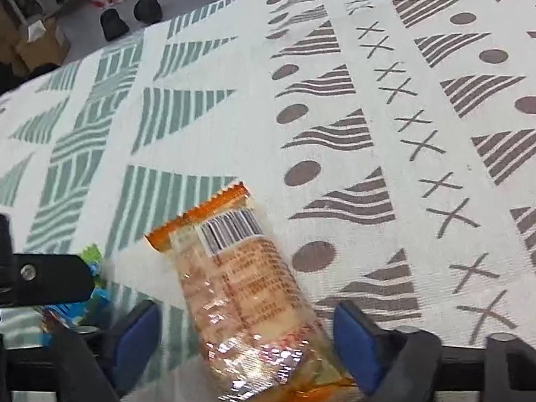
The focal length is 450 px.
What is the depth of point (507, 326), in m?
0.12
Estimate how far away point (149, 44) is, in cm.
39.6
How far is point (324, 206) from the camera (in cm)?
18.9
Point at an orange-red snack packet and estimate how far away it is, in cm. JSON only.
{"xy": [264, 343], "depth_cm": 12.2}
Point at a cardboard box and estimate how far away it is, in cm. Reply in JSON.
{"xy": [53, 47], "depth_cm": 176.9}
